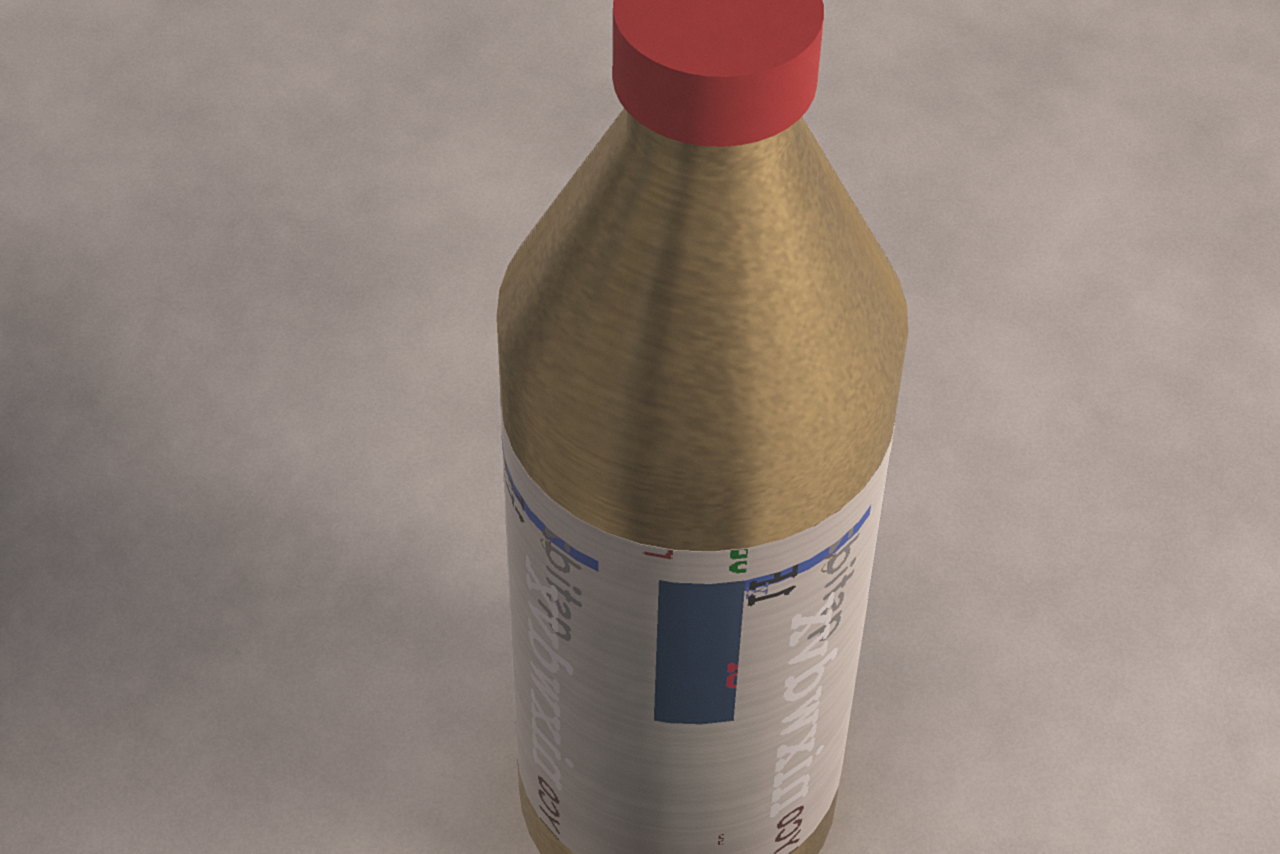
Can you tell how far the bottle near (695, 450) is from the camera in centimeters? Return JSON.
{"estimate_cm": 35.1}
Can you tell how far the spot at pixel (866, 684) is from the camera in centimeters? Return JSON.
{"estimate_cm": 50.1}
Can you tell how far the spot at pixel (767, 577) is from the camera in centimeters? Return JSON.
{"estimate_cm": 37.7}
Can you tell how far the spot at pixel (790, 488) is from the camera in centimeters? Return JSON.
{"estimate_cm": 36.0}
